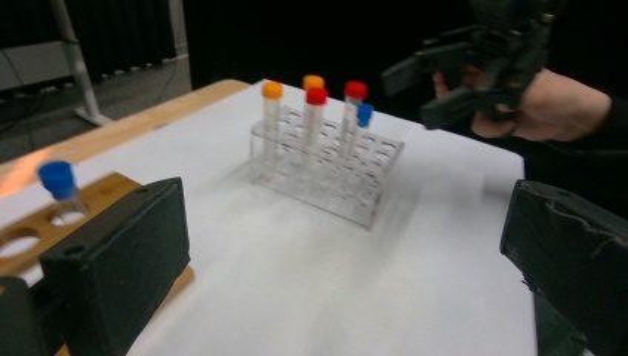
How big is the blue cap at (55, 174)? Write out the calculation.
Real size ≈ 2.0 cm
Endpoints: (52, 162), (61, 197)
Apparent size = √((61 - 52)² + (197 - 162)²) = 36 px
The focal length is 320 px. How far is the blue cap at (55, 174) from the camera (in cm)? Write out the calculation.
Depth = focal length × real size / apparent size = 320 × 2.0 / 36 = 17.8 cm
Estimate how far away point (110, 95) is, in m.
1.924
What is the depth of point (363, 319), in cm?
25.9
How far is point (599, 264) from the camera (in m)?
0.063
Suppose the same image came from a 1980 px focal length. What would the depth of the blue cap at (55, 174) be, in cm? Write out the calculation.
Depth = focal length × real size / apparent size = 1980 × 2.0 / 36 = 110.0 cm
